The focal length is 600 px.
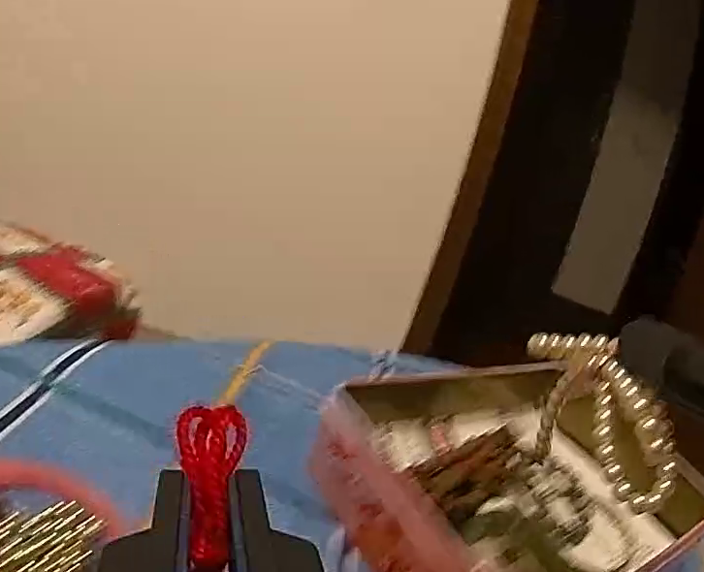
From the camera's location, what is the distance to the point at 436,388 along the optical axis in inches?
12.91

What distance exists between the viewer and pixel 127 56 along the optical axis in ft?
3.946

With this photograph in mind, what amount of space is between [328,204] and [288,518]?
1.135 m

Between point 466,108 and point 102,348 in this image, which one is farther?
point 466,108

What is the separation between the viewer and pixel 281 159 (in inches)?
51.30

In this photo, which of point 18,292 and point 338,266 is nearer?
point 18,292

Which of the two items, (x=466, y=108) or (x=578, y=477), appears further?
(x=466, y=108)

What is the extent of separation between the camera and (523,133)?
9.316ft

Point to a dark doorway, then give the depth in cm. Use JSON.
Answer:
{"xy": [633, 104], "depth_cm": 280.6}

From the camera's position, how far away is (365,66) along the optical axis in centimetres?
124.2

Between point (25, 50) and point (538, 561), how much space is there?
141.5 centimetres

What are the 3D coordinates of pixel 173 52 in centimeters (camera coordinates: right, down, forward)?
(-36.8, -52.2, 120.7)

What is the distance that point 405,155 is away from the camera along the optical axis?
1312 mm

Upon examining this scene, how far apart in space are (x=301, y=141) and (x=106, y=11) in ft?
1.747

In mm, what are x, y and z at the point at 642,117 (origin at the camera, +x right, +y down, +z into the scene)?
(1584, -890, 2829)

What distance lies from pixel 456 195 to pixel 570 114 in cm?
184.9

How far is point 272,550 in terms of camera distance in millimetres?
91

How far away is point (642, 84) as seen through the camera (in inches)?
108.92

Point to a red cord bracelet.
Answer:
[210, 443]

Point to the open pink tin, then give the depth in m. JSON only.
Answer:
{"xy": [391, 540], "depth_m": 0.224}
